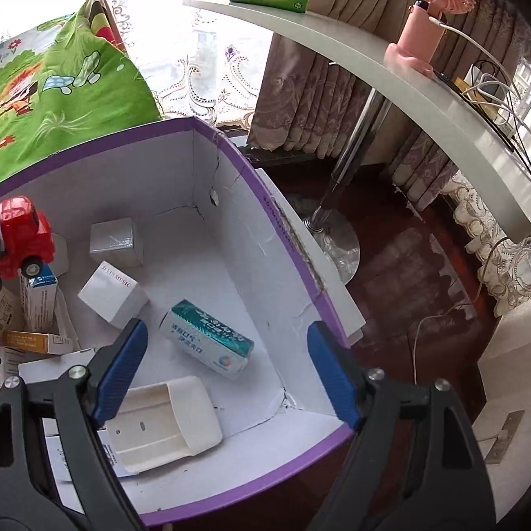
The z-distance from the camera to the small teal-topped paper carton at pixel (206, 339) is 18 centimeters.
Measured from the camera, the purple-edged cardboard box at pixel (245, 172) is 16 centimeters away.
Edge to edge, the small teal-topped paper carton at pixel (206, 339) spans 4 centimeters.
